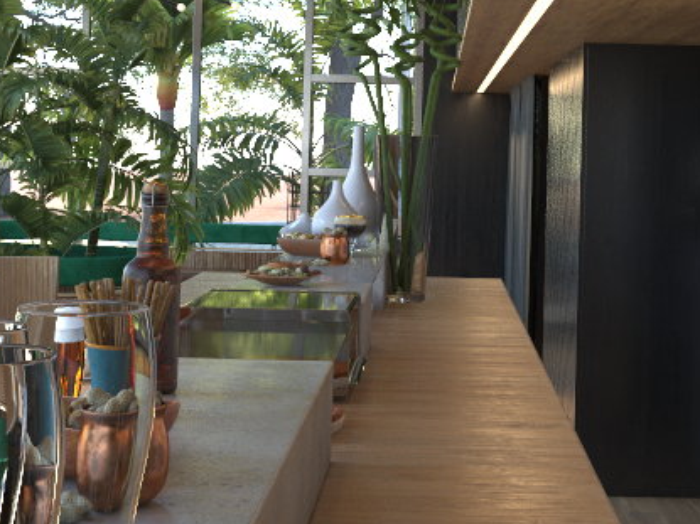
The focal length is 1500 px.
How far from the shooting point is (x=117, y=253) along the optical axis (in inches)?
390

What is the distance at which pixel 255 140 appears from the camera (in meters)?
13.1

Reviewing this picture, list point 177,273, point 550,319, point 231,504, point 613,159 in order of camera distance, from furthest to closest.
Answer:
point 550,319, point 613,159, point 177,273, point 231,504

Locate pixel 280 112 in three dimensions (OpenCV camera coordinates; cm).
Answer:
(-60, -131, 1307)

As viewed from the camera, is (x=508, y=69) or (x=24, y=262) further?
(x=508, y=69)

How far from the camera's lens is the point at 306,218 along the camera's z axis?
4738 mm

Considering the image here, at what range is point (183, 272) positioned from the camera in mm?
12559

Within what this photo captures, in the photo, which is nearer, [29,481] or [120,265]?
[29,481]

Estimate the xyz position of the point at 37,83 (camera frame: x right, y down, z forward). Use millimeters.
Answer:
(-1824, -1055, 8895)

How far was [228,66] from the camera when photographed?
1307cm

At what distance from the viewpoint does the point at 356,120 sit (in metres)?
13.0

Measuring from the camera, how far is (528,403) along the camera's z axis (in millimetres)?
2867

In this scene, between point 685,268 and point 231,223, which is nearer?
point 685,268

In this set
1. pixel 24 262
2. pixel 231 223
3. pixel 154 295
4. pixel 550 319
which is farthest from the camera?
pixel 231 223

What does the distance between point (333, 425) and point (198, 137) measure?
423 inches

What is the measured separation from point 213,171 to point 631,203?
22.8 ft

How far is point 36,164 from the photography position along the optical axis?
352 inches

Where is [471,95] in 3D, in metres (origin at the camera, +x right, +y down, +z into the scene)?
(1.04, -1.43, 12.73)

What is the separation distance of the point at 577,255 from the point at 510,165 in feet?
16.5

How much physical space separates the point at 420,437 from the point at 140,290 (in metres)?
0.86

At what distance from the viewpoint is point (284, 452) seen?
1.64 meters

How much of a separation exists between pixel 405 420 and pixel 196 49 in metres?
10.6

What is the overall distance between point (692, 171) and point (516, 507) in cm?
482
